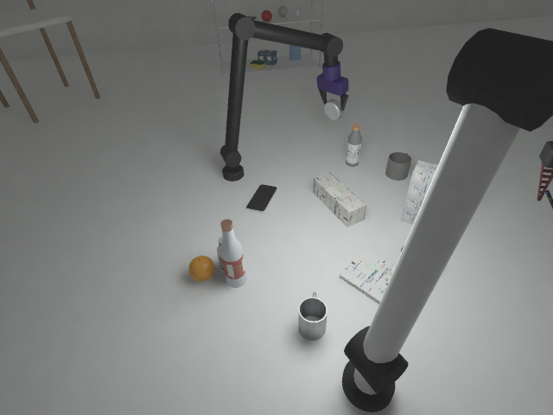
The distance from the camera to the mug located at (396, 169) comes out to 135 centimetres.
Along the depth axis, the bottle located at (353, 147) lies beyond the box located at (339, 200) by 22 centimetres.
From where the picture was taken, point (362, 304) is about 95 centimetres away.
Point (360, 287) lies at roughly 98 centimetres from the camera.
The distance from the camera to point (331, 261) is 107 centimetres.
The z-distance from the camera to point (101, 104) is 208 centimetres.
